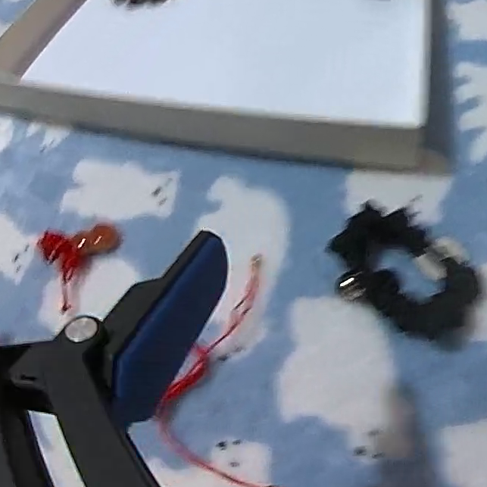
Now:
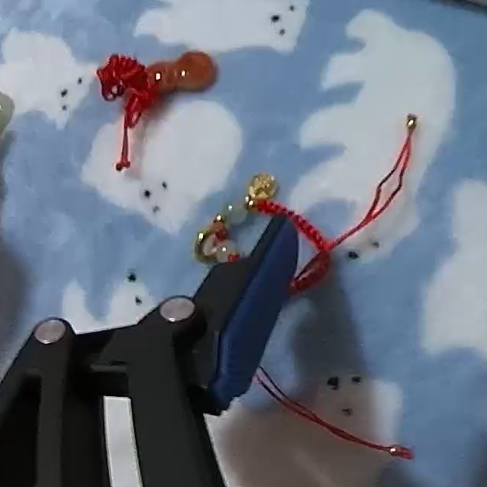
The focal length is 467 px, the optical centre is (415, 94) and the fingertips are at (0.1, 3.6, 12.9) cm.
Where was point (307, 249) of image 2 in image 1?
[192, 355]
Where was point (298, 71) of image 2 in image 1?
[175, 230]
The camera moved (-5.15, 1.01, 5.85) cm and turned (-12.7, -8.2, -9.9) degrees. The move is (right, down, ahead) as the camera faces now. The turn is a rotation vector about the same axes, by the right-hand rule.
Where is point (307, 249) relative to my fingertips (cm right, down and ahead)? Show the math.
Match in image 1: (192, 355)
Lens distortion: too large to triangulate
Estimated depth ≈ 13.5 cm
Right of the camera ≈ -3.3 cm
Down from the camera ≈ 4.7 cm
From the fingertips = (right, down, depth) - fingertips = (-3.3, 4.7, 13.5) - (0.1, 3.6, 12.9) = (-3.4, 1.1, 0.6) cm
Would closing now pinch that exact spot? maybe
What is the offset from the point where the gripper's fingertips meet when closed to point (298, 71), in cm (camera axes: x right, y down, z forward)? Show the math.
Match in image 1: (175, 230)
Lens distortion: too large to triangulate
Estimated depth ≈ 17.1 cm
Right of the camera = (x - centre x) × depth / focal length = (298 - 415) × 17.1 / 467 = -4.3 cm
Down from the camera = (y - centre y) × depth / focal length = (71 - 94) × 17.1 / 467 = -0.8 cm
From the fingertips = (right, down, depth) - fingertips = (-4.3, -0.8, 17.1) - (0.1, 3.6, 12.9) = (-4.4, -4.4, 4.2) cm
Would closing now pinch that exact spot? no
